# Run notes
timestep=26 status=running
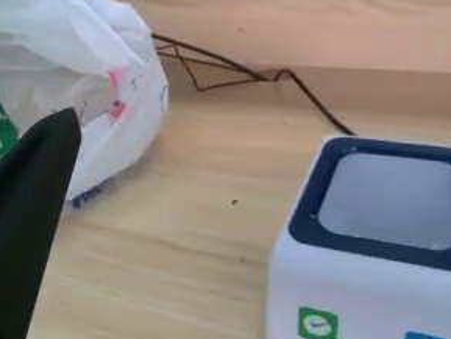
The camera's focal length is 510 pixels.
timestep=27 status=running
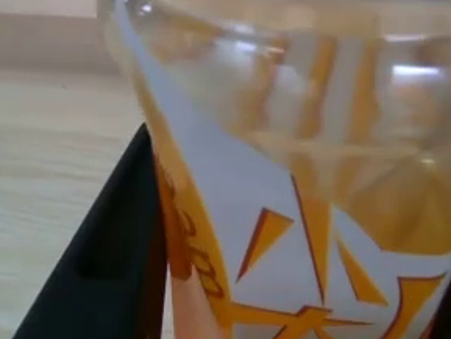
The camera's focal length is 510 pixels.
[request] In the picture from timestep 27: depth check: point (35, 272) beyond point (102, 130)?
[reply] No.
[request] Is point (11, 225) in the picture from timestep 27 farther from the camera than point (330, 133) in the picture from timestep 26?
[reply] No.
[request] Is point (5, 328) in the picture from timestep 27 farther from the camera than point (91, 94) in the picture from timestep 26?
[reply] No.
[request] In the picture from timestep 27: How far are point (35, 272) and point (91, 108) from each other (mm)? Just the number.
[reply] 164
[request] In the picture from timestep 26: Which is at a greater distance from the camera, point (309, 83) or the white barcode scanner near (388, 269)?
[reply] point (309, 83)
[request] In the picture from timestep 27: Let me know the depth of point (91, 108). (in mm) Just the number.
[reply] 393
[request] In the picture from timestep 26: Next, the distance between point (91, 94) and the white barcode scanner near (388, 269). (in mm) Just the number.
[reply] 389
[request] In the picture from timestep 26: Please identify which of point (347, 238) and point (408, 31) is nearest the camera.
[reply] point (347, 238)
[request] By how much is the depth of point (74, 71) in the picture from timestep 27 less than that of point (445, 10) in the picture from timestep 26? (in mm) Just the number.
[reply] 98
